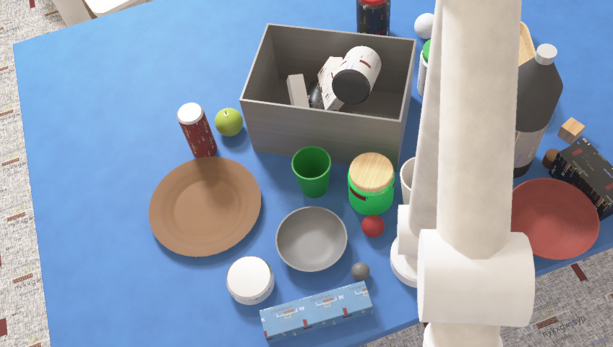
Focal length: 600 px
Subtracting the depth of the bottle at (x=535, y=105) from that of the cup at (x=311, y=168) gives 211mm.
In the comparison between the cylinder at (x=549, y=157) and the surface at (x=282, y=80), the closer to the camera is the cylinder at (x=549, y=157).
From the viewpoint of this photo, the can at (x=196, y=130) is 1170mm away.
The distance from the camera to the surface at (x=367, y=105) is 1296mm.
Measured from the camera, the surface at (x=285, y=78) is 1350mm away.
A straight line from the can at (x=196, y=130) to the surface at (x=282, y=80) would be 273mm long.
